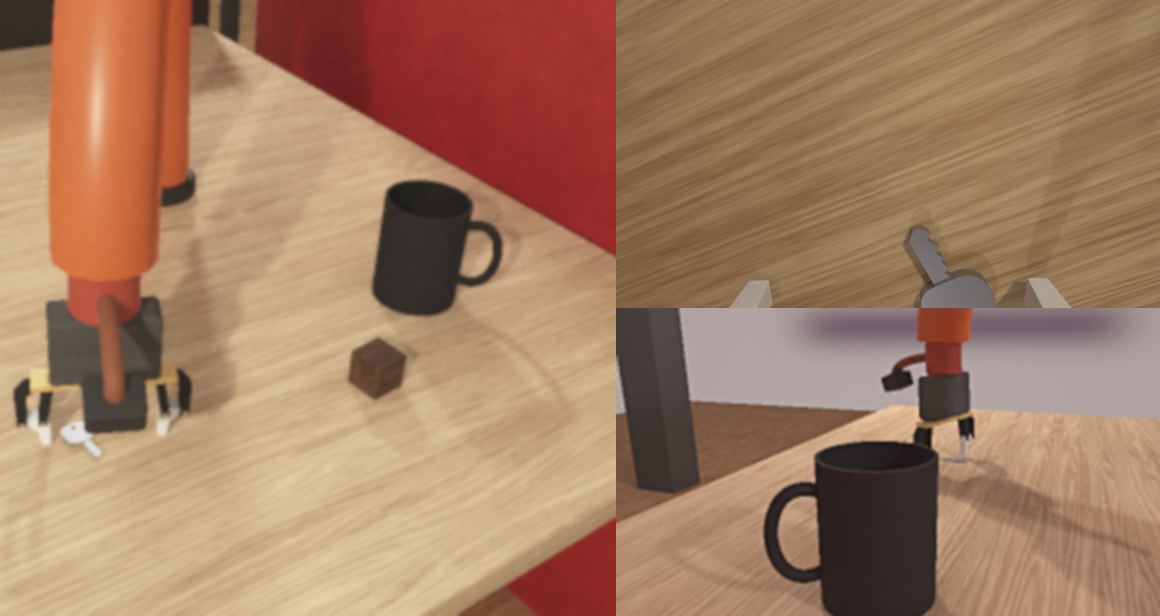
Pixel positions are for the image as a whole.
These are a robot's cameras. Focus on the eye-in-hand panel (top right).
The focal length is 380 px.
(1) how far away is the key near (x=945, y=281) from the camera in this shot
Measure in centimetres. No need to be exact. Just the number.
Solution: 12
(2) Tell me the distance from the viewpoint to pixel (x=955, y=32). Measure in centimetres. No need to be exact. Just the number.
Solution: 9
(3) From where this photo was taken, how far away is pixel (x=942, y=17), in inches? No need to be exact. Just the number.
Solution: 4
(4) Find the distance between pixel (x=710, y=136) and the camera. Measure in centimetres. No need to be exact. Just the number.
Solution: 10
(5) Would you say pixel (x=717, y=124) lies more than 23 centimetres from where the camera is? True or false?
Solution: false
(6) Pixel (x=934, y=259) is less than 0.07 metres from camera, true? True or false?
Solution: false
